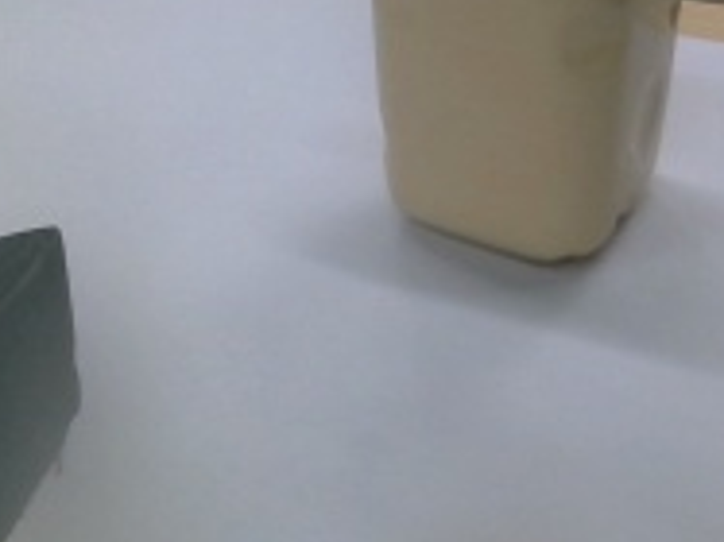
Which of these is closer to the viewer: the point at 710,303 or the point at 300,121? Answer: point at 710,303
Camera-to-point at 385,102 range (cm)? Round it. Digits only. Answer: 28
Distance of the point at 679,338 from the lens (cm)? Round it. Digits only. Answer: 25
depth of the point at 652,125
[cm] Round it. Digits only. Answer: 28
